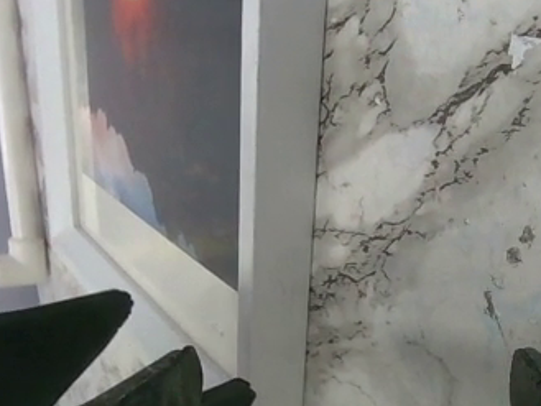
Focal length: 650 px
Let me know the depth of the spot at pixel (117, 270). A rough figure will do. About 44 cm.
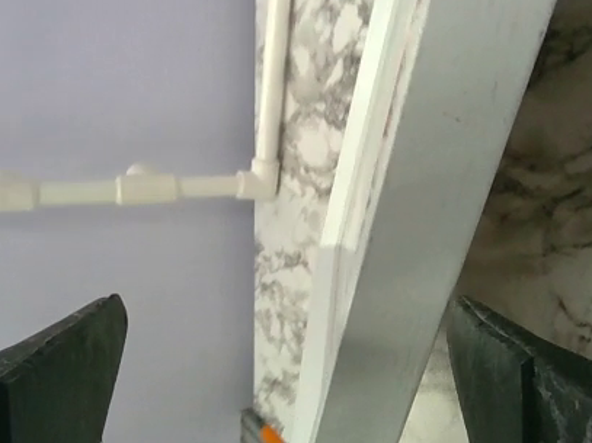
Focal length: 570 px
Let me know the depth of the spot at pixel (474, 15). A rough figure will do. About 12 cm.
